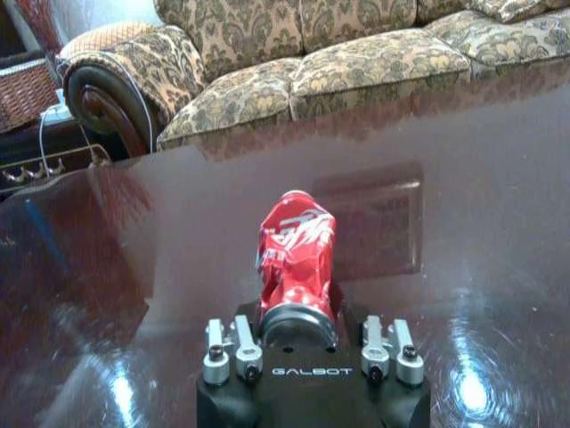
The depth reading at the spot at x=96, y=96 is 106.4cm.
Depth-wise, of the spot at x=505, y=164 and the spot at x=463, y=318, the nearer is the spot at x=463, y=318.
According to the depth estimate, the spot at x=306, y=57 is 132.8cm from the camera.
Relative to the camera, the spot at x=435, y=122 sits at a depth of 45.2cm.
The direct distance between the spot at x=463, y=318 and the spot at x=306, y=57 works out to 127.5cm.
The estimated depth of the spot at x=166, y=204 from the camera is 47.3cm.
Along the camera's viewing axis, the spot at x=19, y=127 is 131.7cm out.
